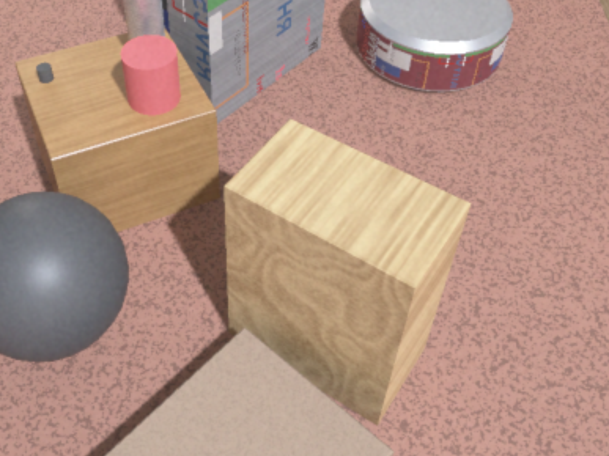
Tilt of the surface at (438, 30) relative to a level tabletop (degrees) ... 0
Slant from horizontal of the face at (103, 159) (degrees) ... 90
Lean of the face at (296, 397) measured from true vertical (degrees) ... 90
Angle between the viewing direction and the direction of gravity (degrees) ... 39
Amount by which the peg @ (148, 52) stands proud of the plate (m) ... 0.025
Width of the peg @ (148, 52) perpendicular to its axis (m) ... 0.024
